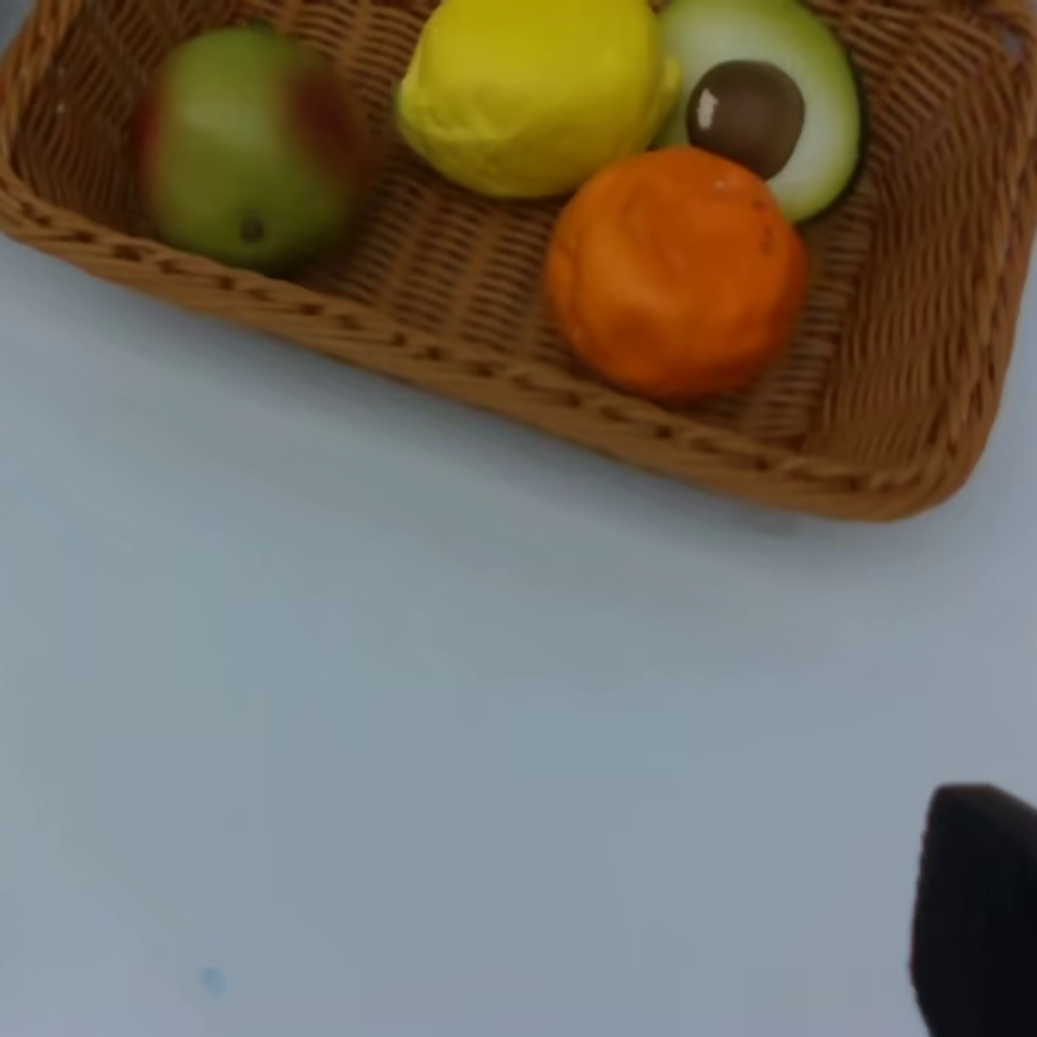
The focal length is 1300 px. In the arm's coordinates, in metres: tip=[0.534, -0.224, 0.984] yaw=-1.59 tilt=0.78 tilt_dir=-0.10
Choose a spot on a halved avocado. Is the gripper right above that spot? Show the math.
Halved avocado: at (768, 96)
Spot straight below the gripper: (316, 990)
Gap right in the picture ≈ 0.131 m
Gap up in the picture ≈ 0.248 m
Picture right, in the arm's axes = (cos(yaw), sin(yaw)) = (cos(-1.59), sin(-1.59)) = (-0.019, -1.000)
Picture up, in the arm's axes = (-sin(yaw), cos(yaw)) = (1.000, -0.019)
Move = gap right · picture right + gap up · picture up = 0.131 · (-0.019, -1.000) + 0.248 · (1.000, -0.019) = (0.246, -0.136) m
New position = tip + move = (0.534, -0.224) + (0.246, -0.136) = (0.780, -0.360) m
Length of the move = √(0.246² + (-0.136)²) = 0.281 m
Lined up (within 0.02 m)? 0.281 ≥ 0.02, so no
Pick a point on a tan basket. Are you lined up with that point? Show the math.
Tan basket: at (869, 422)
Spot straight below the gripper: (316, 990)
Gap right in the picture ≈ 0.158 m
Gap up in the picture ≈ 0.152 m
Picture right, in the arm's axes = (cos(yaw), sin(yaw)) = (cos(-1.59), sin(-1.59)) = (-0.019, -1.000)
Picture up, in the arm's axes = (-sin(yaw), cos(yaw)) = (1.000, -0.019)
Move = gap right · picture right + gap up · picture up = 0.158 · (-0.019, -1.000) + 0.152 · (1.000, -0.019) = (0.149, -0.161) m
New position = tip + move = (0.534, -0.224) + (0.149, -0.161) = (0.683, -0.385) m
Length of the move = √(0.149² + (-0.161)²) = 0.219 m
Lined up (within 0.02 m)? 0.219 ≥ 0.02, so no
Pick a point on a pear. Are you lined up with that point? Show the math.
Pear: at (249, 135)
Spot straight below the gripper: (316, 990)
Gap right in the picture ≈ -0.021 m
Gap up in the picture ≈ 0.219 m
Picture right, in the arm's axes = (cos(yaw), sin(yaw)) = (cos(-1.59), sin(-1.59)) = (-0.019, -1.000)
Picture up, in the arm's axes = (-sin(yaw), cos(yaw)) = (1.000, -0.019)
Move = gap right · picture right + gap up · picture up = -0.021 · (-0.019, -1.000) + 0.219 · (1.000, -0.019) = (0.219, 0.017) m
New position = tip + move = (0.534, -0.224) + (0.219, 0.017) = (0.753, -0.207) m
Length of the move = √(0.219² + 0.017²) = 0.220 m
Lined up (within 0.02 m)? 0.220 ≥ 0.02, so no
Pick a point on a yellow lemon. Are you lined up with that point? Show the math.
Yellow lemon: at (523, 96)
Spot straight below the gripper: (316, 990)
Gap right in the picture ≈ 0.058 m
Gap up in the picture ≈ 0.243 m
Picture right, in the arm's axes = (cos(yaw), sin(yaw)) = (cos(-1.59), sin(-1.59)) = (-0.019, -1.000)
Picture up, in the arm's axes = (-sin(yaw), cos(yaw)) = (1.000, -0.019)
Move = gap right · picture right + gap up · picture up = 0.058 · (-0.019, -1.000) + 0.243 · (1.000, -0.019) = (0.242, -0.063) m
New position = tip + move = (0.534, -0.224) + (0.242, -0.063) = (0.776, -0.287) m
Length of the move = √(0.242² + (-0.063)²) = 0.250 m
Lined up (within 0.02 m)? 0.250 ≥ 0.02, so no
